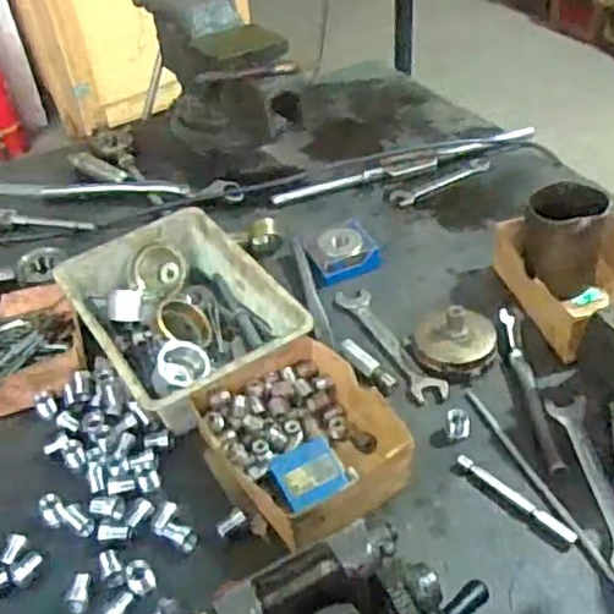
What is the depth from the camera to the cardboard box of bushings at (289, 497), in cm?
60.8
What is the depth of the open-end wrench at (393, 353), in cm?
71.6
